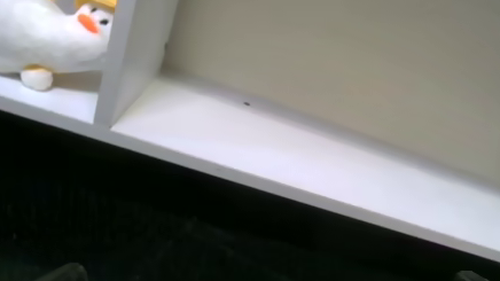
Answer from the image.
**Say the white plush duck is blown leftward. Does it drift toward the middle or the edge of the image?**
The edge

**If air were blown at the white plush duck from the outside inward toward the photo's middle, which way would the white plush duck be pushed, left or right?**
Right

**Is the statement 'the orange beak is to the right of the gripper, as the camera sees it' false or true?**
False

